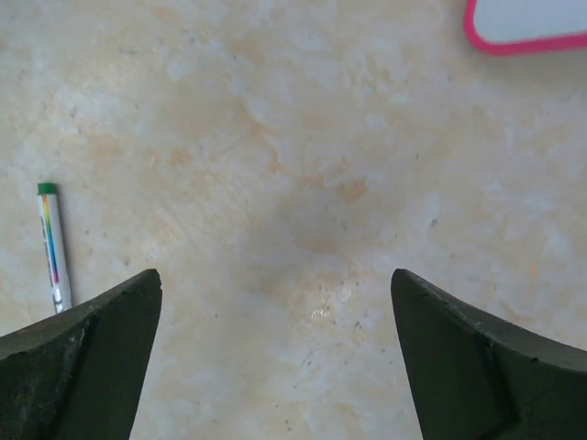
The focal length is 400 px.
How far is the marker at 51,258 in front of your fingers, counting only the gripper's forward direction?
62 mm

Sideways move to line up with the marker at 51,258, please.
left: 143 mm

